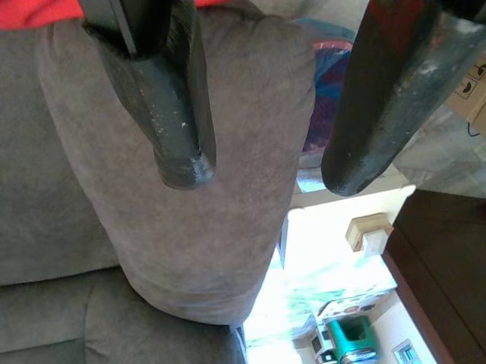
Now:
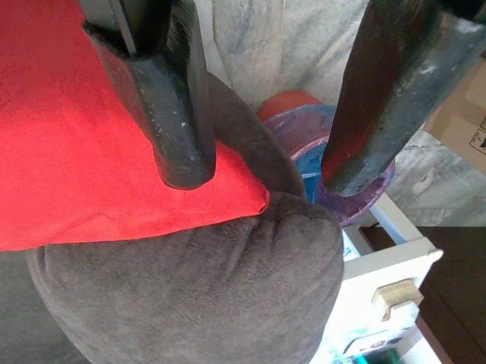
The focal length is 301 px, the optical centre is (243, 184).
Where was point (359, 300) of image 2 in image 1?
[335, 230]
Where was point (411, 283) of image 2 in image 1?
[384, 217]
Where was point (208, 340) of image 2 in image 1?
hidden
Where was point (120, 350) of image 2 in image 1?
[114, 131]
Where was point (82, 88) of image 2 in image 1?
out of view
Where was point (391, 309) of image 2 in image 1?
[363, 236]
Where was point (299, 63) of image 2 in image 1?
out of view
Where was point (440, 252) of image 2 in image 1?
[413, 186]
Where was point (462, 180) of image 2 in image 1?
[445, 141]
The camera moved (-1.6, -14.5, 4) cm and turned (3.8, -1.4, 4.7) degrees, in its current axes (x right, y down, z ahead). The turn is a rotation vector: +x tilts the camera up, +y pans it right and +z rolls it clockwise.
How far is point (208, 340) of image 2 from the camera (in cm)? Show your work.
Same point in image 1: hidden, so can't triangulate
Depth ≈ 21.2 cm
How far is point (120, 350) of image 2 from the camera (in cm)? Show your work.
Same point in image 1: (114, 131)
Lens distortion: small
With the camera's turn undone = (114, 131) rotated by (-3.8, 1.4, -4.7) degrees = (121, 162)
Parallax in y = 162 - 350 = -188 px
Pixels from centre = 162 - 184 = -22 px
Depth = (focal length * move down - pixels from centre * move ahead) / parallax = (301 * (-14.5) - (-22) * 4) / (-188) = (-4364.5 - (-88)) / (-188) = -4276.5 / (-188) = 22.7 cm
